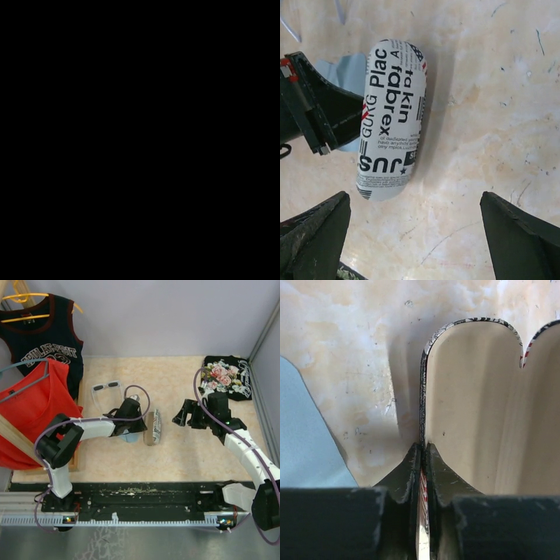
forward distance from fingertips along the tool axis to the case seen at (392, 113) (cm): 10.8
the case seen at (392, 113) sideways correction (cm; use signs: + is right): -2.5
